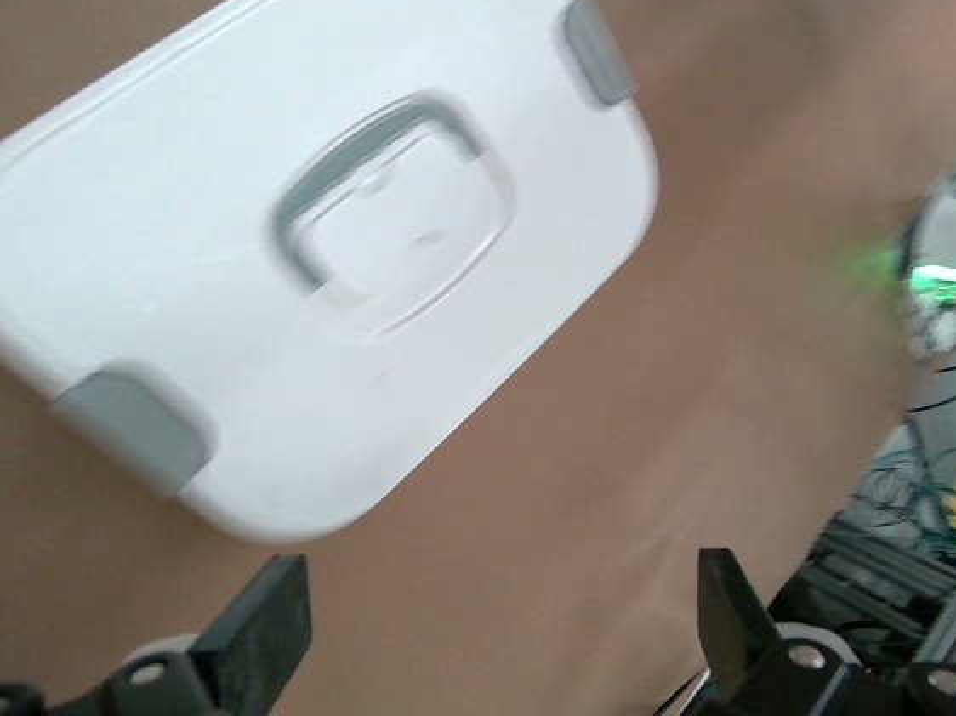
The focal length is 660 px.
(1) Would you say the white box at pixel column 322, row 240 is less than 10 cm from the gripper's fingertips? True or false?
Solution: False.
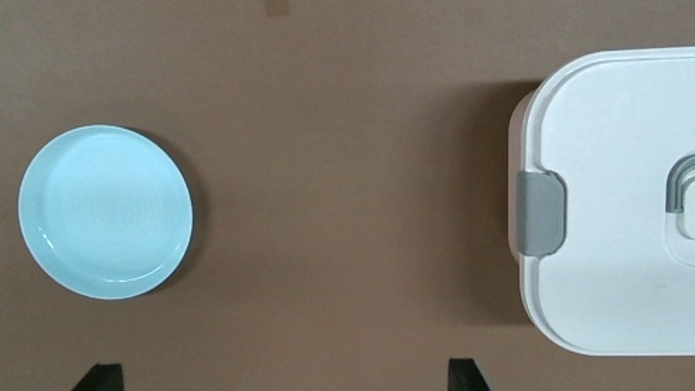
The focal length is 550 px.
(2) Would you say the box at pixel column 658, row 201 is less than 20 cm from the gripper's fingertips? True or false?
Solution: False.
